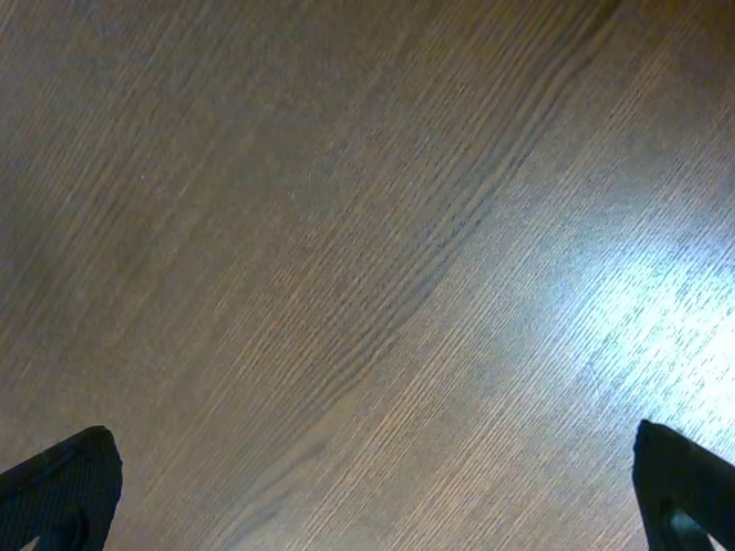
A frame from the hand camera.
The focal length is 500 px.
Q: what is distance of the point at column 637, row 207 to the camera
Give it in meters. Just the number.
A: 0.287
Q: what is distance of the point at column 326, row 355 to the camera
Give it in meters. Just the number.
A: 0.289
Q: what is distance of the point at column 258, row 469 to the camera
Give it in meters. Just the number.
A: 0.294
